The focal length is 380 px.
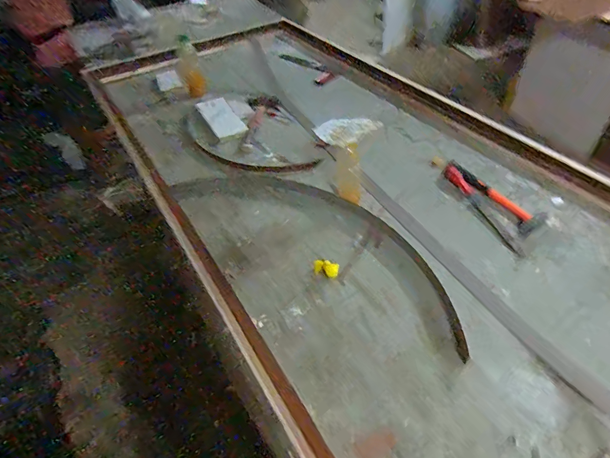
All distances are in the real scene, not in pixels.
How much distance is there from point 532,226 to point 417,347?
1.377 ft

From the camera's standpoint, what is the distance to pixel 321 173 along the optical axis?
0.998m

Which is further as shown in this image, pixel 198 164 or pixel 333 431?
pixel 198 164

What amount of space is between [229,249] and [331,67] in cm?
81.1

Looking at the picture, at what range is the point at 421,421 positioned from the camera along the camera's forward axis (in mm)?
605

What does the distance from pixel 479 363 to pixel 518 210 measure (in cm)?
42.9

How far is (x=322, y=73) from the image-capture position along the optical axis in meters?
1.321

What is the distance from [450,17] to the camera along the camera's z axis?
3.375 ft

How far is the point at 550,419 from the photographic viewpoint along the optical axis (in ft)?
1.843

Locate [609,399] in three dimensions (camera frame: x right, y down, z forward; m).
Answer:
(0.473, 0.266, 0.550)

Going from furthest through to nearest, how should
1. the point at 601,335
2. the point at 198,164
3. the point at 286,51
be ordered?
the point at 286,51
the point at 198,164
the point at 601,335

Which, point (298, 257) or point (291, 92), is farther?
point (291, 92)

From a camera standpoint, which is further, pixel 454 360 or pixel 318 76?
pixel 318 76

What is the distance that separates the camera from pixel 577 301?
703mm

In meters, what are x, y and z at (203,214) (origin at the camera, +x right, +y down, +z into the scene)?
(-0.240, -0.034, 0.927)

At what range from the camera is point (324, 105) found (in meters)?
1.429

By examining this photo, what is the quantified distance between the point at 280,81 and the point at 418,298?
870 millimetres

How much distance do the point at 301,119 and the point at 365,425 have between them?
1044mm

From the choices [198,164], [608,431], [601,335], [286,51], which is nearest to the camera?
[608,431]

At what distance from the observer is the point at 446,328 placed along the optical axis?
701mm

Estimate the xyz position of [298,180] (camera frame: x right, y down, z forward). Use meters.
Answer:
(-0.015, -0.130, 1.020)

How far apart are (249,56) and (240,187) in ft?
1.495

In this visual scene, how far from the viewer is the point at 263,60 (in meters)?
1.217
